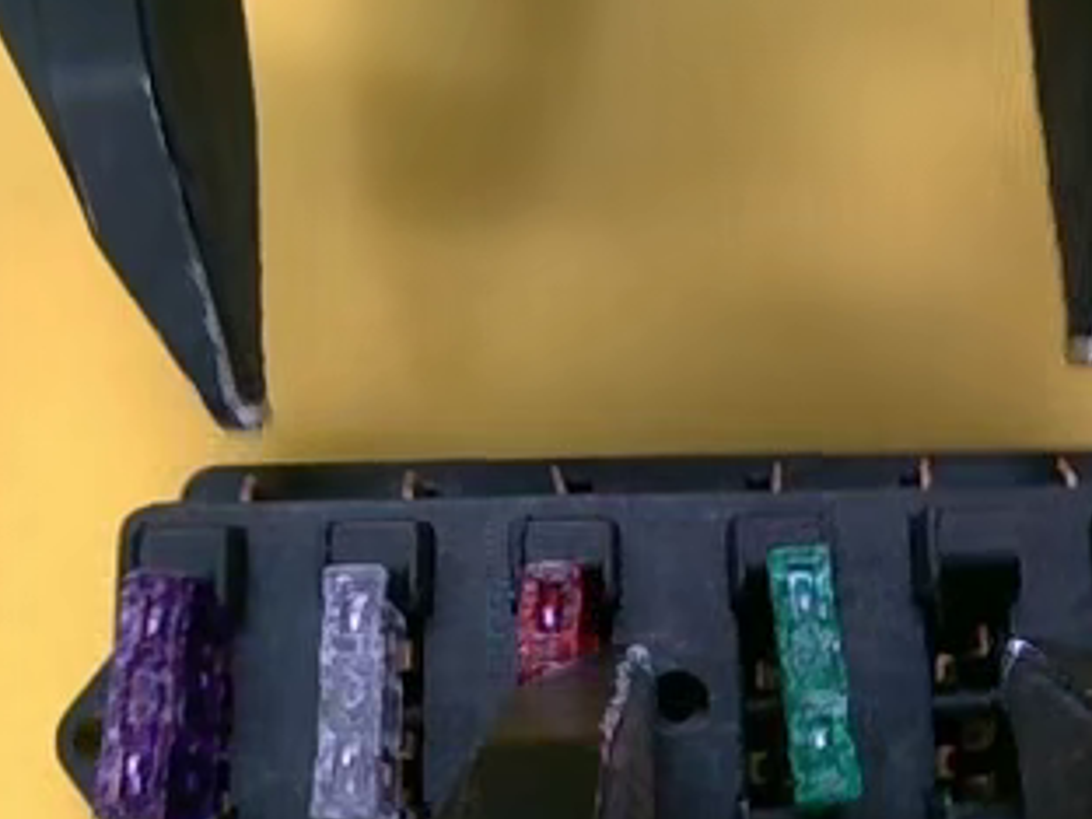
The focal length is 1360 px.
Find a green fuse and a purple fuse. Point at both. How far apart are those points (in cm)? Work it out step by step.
Green fuse: pixel (817, 691), depth: about 10.3 cm
Purple fuse: pixel (162, 754), depth: about 10.1 cm
Difference in the image plane: about 4.9 cm
Depth difference = 10.3 - 10.1 = 0.2 cm
Distance = sqrt(difference in the image plane^2 + depth difference^2) = sqrt(4.9^2 + 0.2^2) = 4.9 cm
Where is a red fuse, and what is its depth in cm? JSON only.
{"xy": [558, 596], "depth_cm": 10.7}
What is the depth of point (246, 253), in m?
0.11
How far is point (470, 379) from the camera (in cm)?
13.9
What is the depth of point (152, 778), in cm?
10.0
